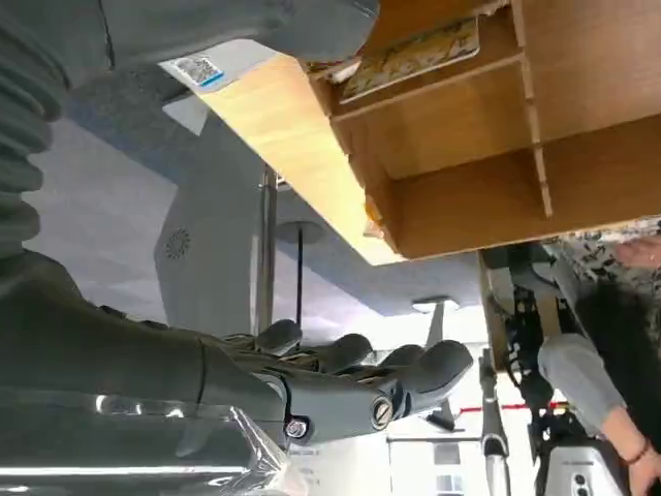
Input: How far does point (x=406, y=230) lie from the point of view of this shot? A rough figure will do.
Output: Point (x=406, y=230) sits 31 cm from the camera.
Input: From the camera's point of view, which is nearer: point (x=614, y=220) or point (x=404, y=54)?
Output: Of point (x=614, y=220) and point (x=404, y=54), the one in front from the camera's view is point (x=404, y=54).
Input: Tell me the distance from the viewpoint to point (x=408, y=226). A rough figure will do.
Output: The camera sees point (x=408, y=226) at a depth of 31 cm.
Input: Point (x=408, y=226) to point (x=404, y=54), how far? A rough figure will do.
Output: Measured point to point, point (x=408, y=226) and point (x=404, y=54) are 14 cm apart.
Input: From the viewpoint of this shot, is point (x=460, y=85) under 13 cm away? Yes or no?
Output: no
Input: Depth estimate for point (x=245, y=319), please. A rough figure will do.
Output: Looking through the camera, point (x=245, y=319) is about 124 cm away.
